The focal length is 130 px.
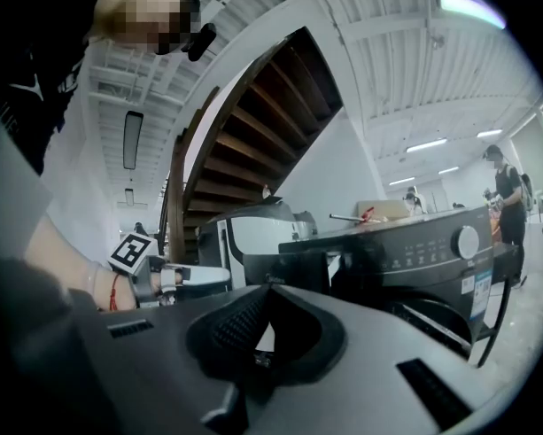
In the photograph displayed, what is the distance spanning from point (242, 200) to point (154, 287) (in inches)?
75.84

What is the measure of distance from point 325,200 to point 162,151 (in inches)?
115.19

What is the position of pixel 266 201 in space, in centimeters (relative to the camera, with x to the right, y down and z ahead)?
(-3.5, -10.4, 86.6)

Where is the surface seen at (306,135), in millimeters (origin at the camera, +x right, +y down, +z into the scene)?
(526, -1263, 1824)

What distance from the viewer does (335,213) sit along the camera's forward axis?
1687 mm

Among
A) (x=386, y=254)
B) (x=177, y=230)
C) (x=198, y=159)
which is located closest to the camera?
(x=386, y=254)

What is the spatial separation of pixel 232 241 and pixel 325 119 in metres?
2.104

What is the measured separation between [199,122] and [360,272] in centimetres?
177.4

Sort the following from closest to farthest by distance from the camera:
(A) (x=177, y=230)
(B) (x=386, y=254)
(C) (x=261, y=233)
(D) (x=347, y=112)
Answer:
(B) (x=386, y=254), (C) (x=261, y=233), (A) (x=177, y=230), (D) (x=347, y=112)

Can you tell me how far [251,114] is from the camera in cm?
118.9

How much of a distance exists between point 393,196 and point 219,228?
20.412 feet

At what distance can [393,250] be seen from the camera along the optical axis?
21.9 cm

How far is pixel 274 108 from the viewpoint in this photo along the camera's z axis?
115.4 centimetres

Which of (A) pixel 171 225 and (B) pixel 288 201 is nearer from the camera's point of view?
(A) pixel 171 225

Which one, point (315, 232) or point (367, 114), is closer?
point (315, 232)

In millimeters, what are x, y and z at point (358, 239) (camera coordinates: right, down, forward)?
(197, 50, 270)

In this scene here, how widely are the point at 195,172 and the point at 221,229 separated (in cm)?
85.7

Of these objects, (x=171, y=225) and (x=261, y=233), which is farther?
(x=171, y=225)

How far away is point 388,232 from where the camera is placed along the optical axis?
0.754 feet

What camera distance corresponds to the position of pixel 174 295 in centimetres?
15.6

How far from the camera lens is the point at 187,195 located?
134.0cm

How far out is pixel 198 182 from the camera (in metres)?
1.332

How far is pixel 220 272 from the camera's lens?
19.4cm
